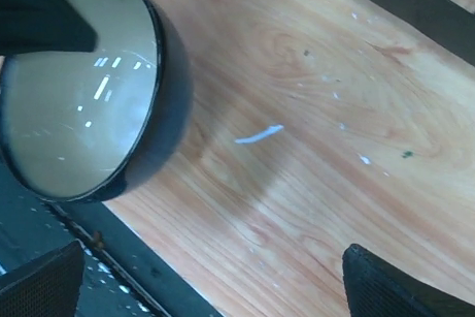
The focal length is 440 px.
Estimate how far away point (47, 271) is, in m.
0.122
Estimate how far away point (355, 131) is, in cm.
28.3
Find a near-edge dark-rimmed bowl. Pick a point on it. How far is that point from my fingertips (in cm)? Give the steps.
Where the fingertips would meet: pixel (212, 253), depth ≈ 14.9 cm
Near-edge dark-rimmed bowl: pixel (46, 173), depth ≈ 24.5 cm
Ahead = object depth - fingertip depth = 24.5 - 14.9 = 9.6 cm
Right of the fingertips ≈ -9.6 cm
Down from the fingertips ≈ -3.1 cm
Distance = √(ahead² + right² + down²) = √(9.6² + (-9.6)² + (-3.1)²) = 13.9 cm
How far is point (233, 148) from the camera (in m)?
0.308
